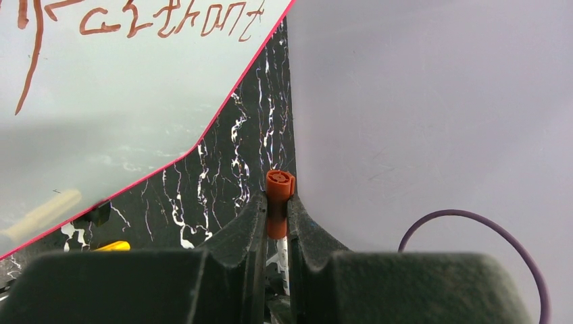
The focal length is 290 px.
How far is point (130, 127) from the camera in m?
0.213

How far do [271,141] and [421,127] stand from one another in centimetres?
32.4

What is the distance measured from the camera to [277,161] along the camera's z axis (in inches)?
25.94

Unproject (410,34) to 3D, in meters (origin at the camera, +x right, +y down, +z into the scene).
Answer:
(0.277, -0.279, 0.620)

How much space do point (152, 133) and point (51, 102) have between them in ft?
0.368

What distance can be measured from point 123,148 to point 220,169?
0.844 feet

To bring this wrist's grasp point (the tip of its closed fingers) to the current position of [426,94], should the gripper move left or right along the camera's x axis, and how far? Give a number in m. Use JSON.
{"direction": "right", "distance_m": 0.311}

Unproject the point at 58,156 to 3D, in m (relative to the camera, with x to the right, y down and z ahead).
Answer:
(-0.135, -0.005, 0.175)

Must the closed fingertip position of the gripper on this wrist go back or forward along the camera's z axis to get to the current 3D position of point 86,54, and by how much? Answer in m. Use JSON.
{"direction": "back", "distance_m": 0.018}

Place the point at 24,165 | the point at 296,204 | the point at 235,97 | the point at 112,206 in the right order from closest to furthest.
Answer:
1. the point at 296,204
2. the point at 24,165
3. the point at 112,206
4. the point at 235,97

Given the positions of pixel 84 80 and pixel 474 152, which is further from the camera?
pixel 474 152

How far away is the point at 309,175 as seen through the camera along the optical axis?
760 mm

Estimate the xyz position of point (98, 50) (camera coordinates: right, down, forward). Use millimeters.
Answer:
(-86, -53, 135)

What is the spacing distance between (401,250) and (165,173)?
550 millimetres

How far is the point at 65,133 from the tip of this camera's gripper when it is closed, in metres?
0.125

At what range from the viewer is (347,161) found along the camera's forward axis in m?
0.711

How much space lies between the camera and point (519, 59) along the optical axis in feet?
1.761

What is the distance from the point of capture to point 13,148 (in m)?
0.142

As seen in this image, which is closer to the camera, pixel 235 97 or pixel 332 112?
pixel 235 97

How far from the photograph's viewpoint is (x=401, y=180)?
657 millimetres

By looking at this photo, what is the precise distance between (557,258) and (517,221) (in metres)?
0.088

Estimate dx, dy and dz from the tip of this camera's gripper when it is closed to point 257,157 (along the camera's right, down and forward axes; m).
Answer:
(-0.044, -0.032, 0.436)

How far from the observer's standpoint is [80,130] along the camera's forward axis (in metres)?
0.171

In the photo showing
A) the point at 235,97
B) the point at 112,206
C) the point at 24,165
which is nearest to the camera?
the point at 24,165

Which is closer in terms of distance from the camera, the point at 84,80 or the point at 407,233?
the point at 84,80

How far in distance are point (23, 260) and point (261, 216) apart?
26.8 cm

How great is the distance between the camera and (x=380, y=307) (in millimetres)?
30
